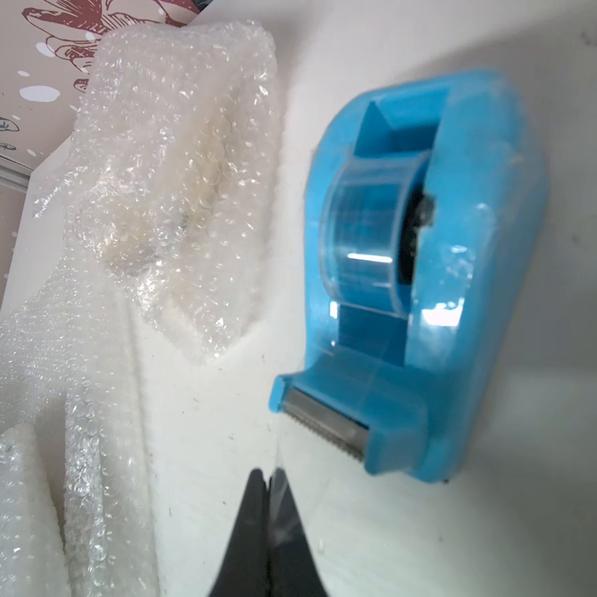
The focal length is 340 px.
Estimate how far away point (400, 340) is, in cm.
9.3
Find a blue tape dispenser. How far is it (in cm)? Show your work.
Pixel: (438, 259)
Edge pixels: (367, 472), (451, 74)
Size in pixels = sqrt((451 - 367)**2 + (472 - 74)**2) = 407 px
Real size ~ 9.0 cm
Depth = focal length * real size / size in pixels = 340 * 9.0 / 407 = 7.5 cm
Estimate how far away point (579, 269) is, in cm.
8.8
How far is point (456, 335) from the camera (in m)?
0.080
